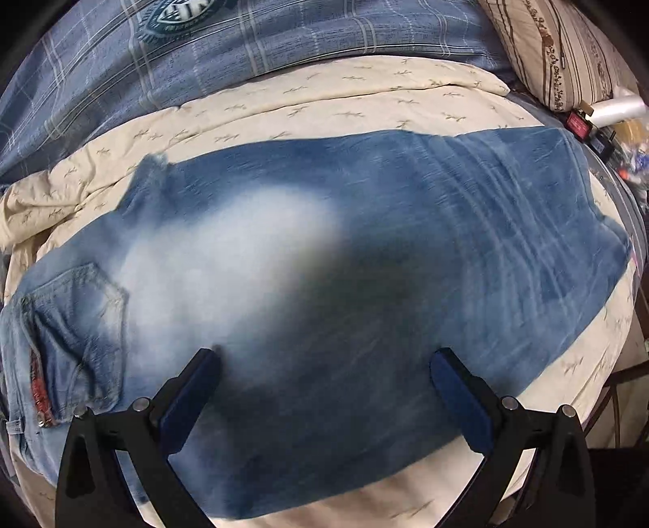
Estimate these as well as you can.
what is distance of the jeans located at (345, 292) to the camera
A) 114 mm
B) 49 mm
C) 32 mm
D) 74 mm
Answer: A
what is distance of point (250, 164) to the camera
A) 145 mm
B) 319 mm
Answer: A
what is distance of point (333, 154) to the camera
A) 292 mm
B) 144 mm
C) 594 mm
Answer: B
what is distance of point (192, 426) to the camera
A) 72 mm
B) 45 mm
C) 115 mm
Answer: A
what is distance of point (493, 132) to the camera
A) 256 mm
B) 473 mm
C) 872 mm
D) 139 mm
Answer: D
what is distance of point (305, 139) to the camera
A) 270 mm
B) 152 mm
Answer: B
